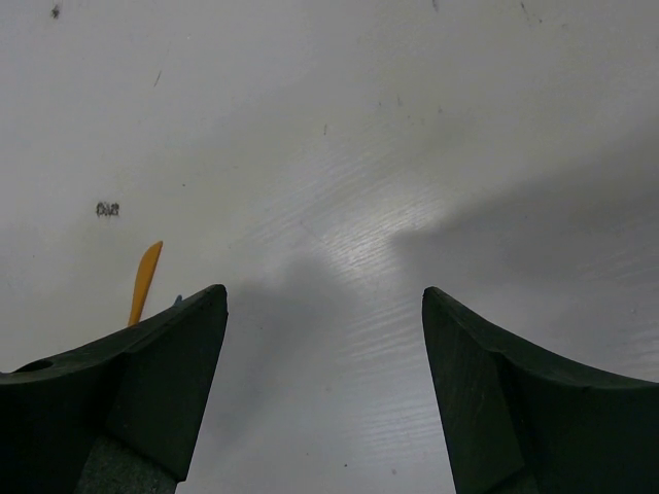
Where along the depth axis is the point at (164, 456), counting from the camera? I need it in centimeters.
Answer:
9.7 centimetres
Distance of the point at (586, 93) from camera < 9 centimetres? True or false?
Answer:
false
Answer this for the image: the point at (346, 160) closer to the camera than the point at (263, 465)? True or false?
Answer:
true
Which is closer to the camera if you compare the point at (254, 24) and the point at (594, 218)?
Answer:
the point at (594, 218)
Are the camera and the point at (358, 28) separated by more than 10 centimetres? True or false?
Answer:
true
